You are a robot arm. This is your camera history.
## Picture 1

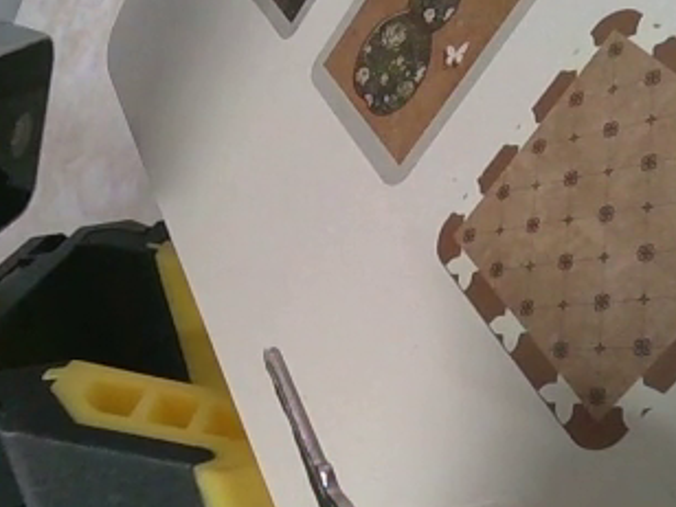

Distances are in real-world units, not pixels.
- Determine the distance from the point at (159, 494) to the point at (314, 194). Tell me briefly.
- Best guess: 6 centimeters.
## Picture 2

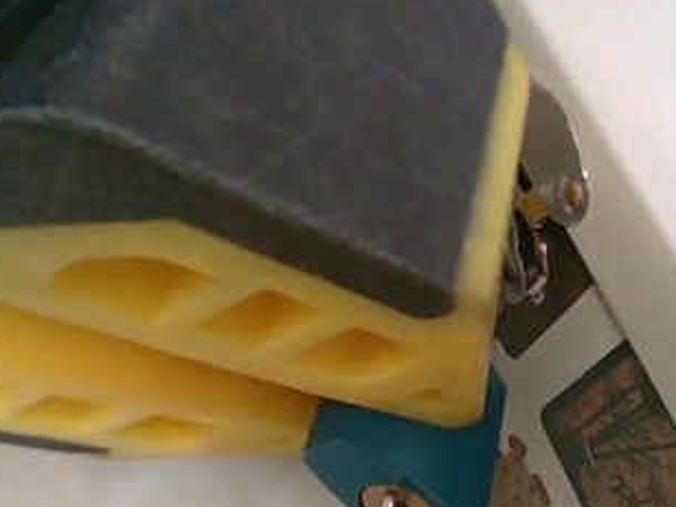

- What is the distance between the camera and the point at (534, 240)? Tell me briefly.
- Roughly 12 centimeters from the viewpoint.
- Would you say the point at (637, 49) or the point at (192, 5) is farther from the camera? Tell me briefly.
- The point at (637, 49) sits farther back.
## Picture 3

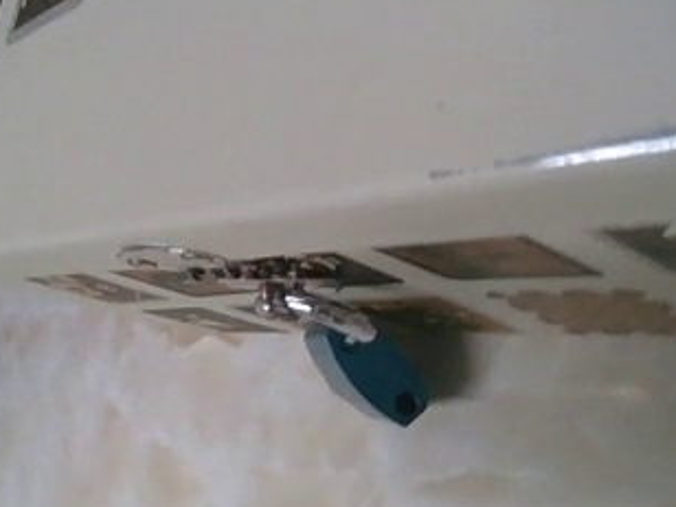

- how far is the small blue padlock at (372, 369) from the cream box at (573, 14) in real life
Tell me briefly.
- Just about 10 centimeters.
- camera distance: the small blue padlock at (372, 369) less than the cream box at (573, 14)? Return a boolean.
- False
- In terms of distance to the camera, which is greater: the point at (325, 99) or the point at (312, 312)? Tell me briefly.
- Probably the point at (312, 312).
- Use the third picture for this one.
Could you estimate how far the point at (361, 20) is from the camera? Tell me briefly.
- Maybe 10 centimeters.
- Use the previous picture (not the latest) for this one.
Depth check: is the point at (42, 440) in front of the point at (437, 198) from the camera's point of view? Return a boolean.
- False
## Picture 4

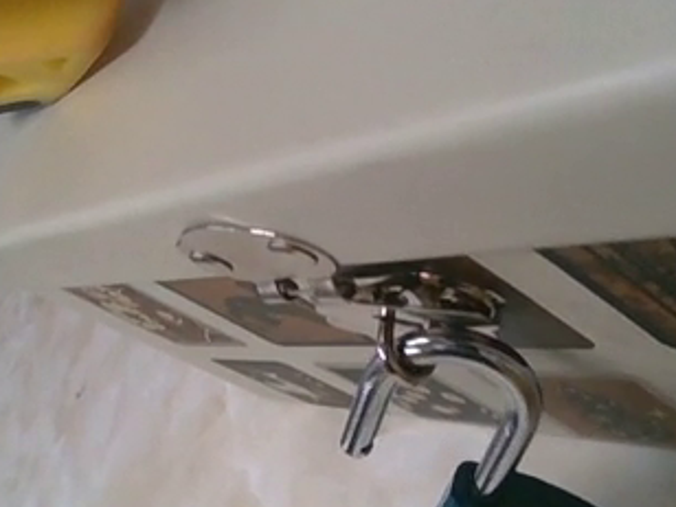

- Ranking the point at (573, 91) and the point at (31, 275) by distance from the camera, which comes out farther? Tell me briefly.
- The point at (31, 275).
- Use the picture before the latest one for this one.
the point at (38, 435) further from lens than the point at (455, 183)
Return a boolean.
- True
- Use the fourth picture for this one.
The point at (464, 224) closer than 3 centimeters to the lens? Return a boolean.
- False
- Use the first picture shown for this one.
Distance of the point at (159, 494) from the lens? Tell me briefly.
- Depth: 15 centimeters.
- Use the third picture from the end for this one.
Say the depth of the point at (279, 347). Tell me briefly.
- 7 centimeters from the camera.
